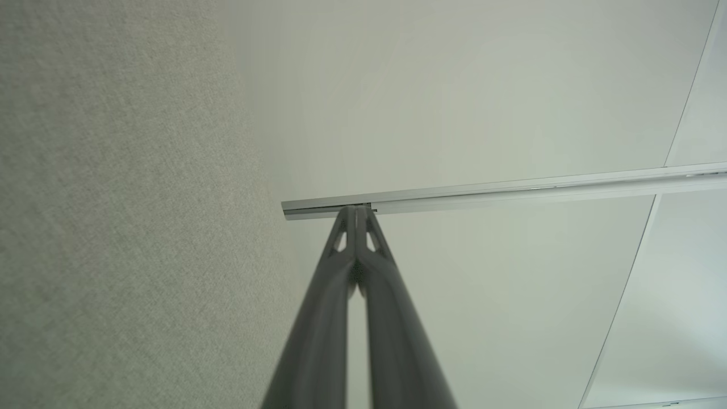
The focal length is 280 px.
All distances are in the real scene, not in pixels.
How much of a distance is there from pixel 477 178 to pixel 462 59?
0.964 ft

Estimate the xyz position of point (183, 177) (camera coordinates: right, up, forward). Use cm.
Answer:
(-14.3, 1.4, 22.0)

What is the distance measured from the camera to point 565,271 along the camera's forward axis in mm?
856

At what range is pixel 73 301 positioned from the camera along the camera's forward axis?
13.3cm

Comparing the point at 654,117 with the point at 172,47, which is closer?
the point at 172,47

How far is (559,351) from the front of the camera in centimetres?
102.0

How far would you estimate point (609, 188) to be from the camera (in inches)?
28.70

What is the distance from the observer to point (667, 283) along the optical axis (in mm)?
849

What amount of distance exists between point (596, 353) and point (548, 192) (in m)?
0.775

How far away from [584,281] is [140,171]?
1138mm

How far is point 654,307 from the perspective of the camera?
89.7 cm

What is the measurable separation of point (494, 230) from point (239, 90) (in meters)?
0.739

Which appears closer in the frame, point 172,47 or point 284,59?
point 172,47

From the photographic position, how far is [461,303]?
925 millimetres

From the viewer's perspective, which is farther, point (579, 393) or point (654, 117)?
point (579, 393)

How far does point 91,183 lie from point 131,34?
11.1 centimetres

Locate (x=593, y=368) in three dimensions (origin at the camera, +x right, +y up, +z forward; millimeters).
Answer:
(916, -692, 1060)

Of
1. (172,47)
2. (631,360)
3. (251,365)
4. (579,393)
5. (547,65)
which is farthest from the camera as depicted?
(579,393)

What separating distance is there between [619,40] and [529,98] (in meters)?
0.215

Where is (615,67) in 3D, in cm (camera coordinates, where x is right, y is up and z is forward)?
(57.1, 28.9, 60.6)

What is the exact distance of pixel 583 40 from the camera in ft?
1.919

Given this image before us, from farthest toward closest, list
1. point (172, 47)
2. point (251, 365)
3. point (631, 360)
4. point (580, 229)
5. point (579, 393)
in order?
point (579, 393)
point (631, 360)
point (580, 229)
point (251, 365)
point (172, 47)

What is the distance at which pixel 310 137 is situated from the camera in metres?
0.697
